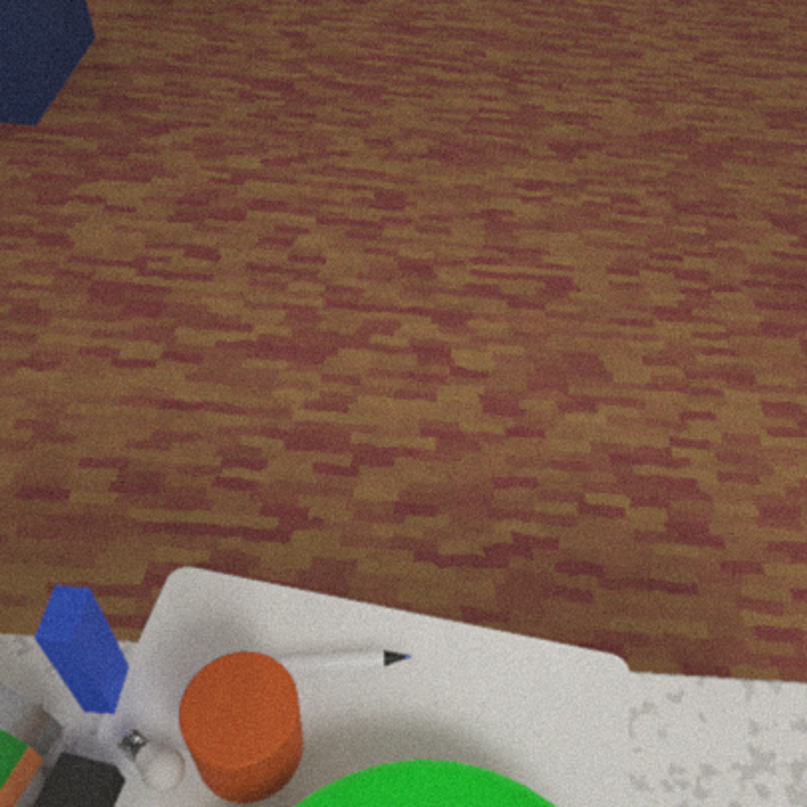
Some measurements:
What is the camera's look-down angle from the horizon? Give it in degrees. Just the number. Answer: 49
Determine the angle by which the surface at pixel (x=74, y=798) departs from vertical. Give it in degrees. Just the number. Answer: 90
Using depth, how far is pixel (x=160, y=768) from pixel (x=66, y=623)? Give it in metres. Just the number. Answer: 0.08
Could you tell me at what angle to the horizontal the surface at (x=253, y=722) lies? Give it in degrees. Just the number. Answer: 0
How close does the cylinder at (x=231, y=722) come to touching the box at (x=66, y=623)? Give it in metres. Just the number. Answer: 0.04
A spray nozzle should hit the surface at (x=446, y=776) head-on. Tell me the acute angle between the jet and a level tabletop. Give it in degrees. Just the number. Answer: 23
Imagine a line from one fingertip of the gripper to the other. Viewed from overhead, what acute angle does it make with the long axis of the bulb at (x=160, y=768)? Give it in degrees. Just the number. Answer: 31
